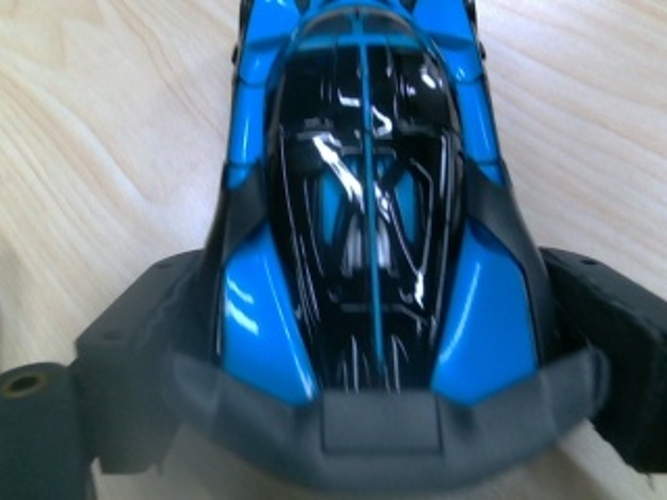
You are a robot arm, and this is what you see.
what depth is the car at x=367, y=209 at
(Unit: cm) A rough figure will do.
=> about 8 centimeters
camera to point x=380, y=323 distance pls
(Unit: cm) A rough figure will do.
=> about 7 centimeters
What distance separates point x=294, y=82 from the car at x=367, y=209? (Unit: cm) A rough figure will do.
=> about 3 centimeters
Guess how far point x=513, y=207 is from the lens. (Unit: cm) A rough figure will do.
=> about 8 centimeters
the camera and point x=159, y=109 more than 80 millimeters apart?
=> yes
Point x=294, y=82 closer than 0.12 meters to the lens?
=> yes
